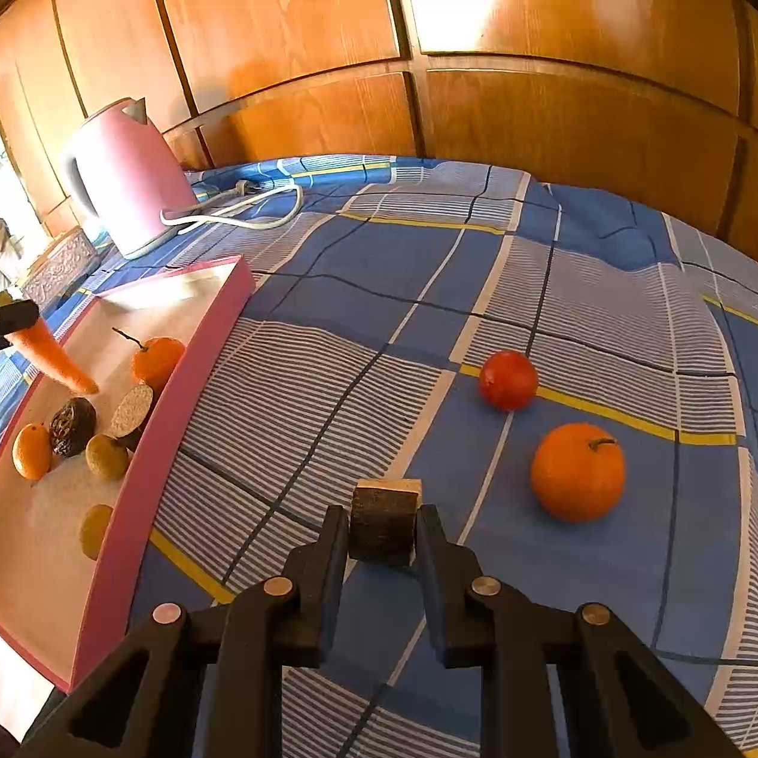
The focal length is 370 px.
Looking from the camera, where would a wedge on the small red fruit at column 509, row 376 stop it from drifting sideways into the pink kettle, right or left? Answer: left
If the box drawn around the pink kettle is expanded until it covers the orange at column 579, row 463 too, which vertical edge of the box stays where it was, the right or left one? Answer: left
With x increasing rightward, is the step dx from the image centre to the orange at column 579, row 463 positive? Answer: yes
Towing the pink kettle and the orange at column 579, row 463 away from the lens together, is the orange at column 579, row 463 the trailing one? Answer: yes
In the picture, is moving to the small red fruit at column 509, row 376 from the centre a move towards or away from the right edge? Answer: towards
